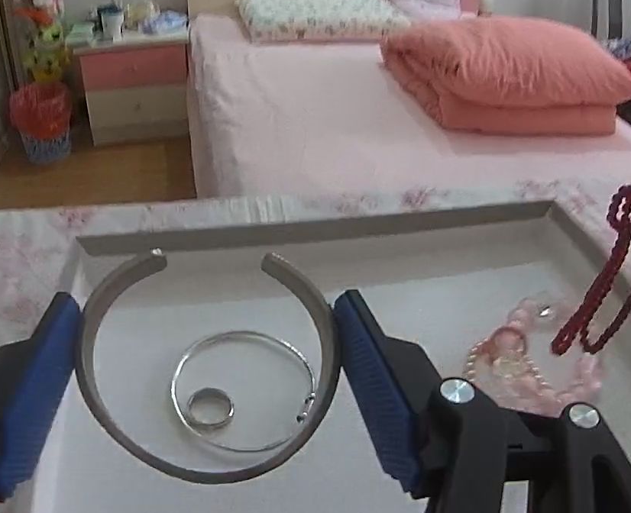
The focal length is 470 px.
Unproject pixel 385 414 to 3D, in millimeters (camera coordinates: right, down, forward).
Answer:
(15, 31, 89)

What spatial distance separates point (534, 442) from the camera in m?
0.077

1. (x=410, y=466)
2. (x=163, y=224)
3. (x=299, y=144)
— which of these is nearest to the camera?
(x=410, y=466)

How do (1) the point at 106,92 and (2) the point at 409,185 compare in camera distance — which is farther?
(1) the point at 106,92

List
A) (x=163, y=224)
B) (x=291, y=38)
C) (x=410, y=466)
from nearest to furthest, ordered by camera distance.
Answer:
1. (x=410, y=466)
2. (x=163, y=224)
3. (x=291, y=38)

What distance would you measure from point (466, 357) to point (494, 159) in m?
0.956

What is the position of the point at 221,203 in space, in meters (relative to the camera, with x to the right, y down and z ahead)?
(-0.069, -0.039, 0.336)

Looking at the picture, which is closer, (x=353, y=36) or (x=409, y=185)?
(x=409, y=185)

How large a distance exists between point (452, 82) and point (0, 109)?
1.824 m

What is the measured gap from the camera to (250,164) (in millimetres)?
963

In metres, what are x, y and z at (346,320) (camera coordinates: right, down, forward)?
(0.008, 0.016, 0.116)

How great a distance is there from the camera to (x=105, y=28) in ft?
5.210

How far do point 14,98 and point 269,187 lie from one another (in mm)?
1374

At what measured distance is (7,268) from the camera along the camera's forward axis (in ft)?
0.842

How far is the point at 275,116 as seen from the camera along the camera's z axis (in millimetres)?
1142

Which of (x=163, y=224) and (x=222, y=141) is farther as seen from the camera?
(x=222, y=141)

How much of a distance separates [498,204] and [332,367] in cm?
23.1

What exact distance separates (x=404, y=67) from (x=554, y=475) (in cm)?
146.1

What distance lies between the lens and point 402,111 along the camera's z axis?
1226mm

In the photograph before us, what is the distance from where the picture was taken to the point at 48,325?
0.092 meters

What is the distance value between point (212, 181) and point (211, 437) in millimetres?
916

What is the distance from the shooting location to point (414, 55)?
1.294 meters

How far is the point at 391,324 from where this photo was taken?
0.260 m
